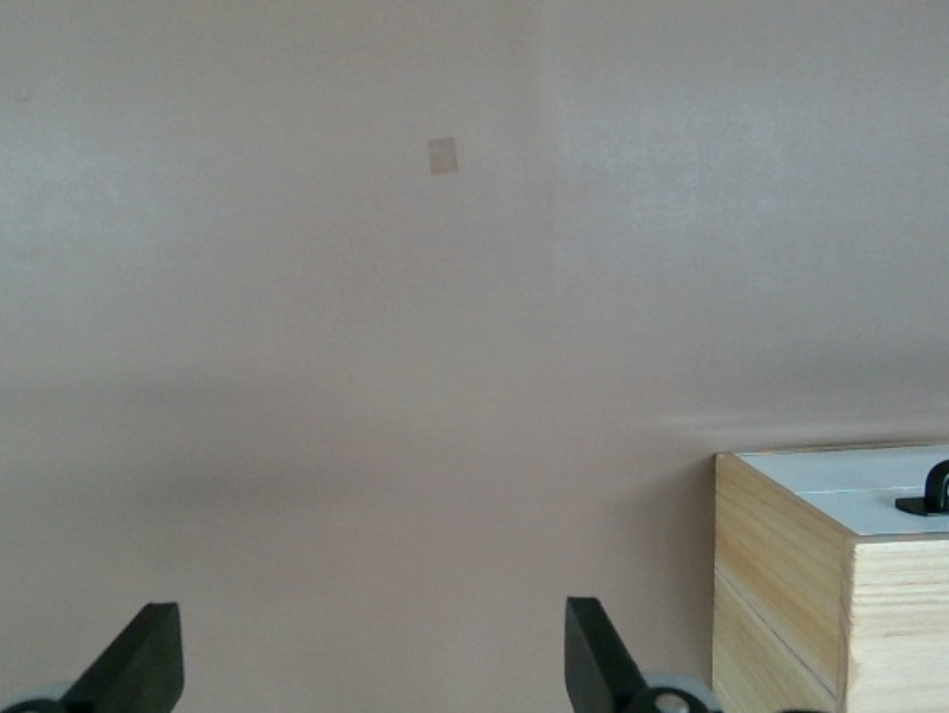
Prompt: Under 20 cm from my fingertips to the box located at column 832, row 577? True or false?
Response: False.

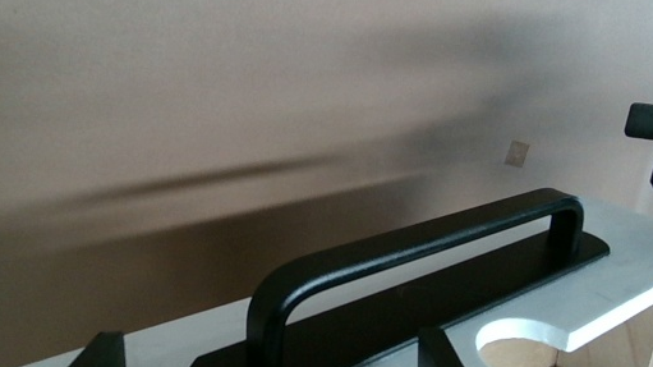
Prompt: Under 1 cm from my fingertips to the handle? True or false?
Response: False.

